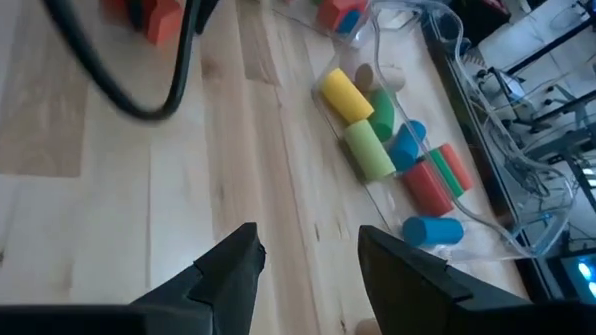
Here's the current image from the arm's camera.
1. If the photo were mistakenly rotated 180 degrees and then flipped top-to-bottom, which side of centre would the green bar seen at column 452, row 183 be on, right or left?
left
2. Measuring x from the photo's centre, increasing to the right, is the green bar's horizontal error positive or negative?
positive
